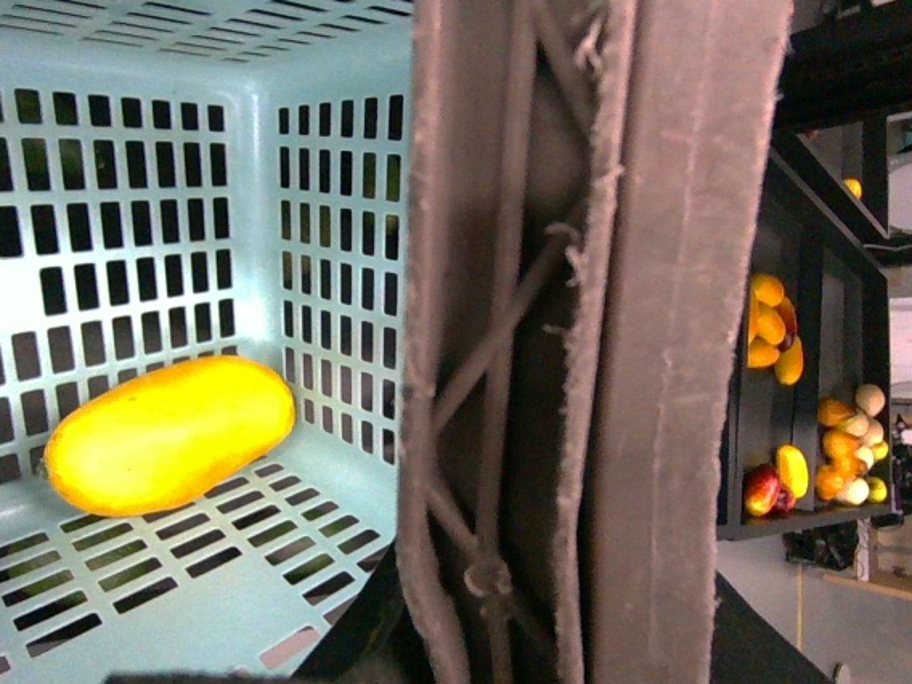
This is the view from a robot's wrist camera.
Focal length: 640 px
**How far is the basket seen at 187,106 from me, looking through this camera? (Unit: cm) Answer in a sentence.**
The camera is 30.2 centimetres from the basket seen at 187,106.

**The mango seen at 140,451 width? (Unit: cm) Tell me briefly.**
About 6.1 centimetres.

